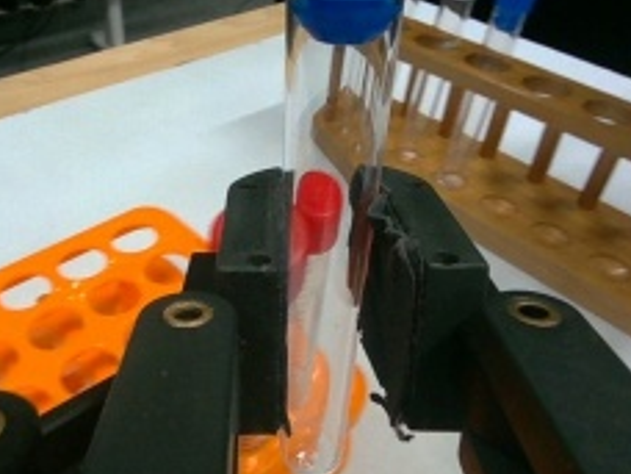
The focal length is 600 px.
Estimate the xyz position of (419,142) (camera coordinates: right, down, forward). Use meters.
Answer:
(0.061, -0.056, 0.361)

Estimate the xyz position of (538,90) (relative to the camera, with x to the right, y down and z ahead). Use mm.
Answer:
(103, -69, 285)

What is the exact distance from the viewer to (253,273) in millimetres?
73

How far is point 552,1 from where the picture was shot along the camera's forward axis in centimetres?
101.9

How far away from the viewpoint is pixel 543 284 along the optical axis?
30.4cm

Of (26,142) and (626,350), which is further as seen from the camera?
(26,142)

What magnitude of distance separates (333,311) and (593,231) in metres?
0.270

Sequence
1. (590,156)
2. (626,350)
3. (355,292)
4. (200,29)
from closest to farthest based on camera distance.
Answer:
(355,292) < (626,350) < (590,156) < (200,29)

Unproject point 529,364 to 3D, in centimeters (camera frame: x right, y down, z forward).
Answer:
(2.2, 1.3, 6.5)

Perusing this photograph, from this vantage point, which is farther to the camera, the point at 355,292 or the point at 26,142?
the point at 26,142

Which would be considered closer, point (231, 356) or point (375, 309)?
point (231, 356)

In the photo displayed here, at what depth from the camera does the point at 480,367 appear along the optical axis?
7.3 cm

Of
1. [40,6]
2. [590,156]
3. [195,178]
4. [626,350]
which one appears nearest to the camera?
[626,350]

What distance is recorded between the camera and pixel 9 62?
1.715 metres

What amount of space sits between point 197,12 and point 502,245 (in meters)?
2.055

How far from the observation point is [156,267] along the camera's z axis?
222 mm

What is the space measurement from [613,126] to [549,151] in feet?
0.263

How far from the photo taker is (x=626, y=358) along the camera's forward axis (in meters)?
0.273

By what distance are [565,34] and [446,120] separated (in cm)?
78.7

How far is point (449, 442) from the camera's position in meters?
0.234

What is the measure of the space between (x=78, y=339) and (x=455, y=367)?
0.485 ft

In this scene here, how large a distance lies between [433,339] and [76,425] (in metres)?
0.044

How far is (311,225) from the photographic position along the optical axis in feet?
0.249
